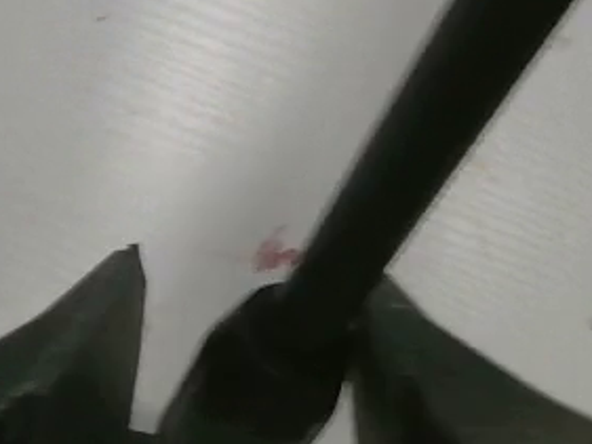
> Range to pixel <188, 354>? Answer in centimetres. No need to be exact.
27 cm
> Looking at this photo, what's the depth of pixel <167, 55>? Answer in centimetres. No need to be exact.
29 cm
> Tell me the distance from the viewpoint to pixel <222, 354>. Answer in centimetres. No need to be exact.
11 cm
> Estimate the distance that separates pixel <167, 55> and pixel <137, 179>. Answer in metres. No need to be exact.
0.05 m
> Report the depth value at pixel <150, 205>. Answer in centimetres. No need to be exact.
28 cm
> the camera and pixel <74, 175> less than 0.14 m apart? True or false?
false
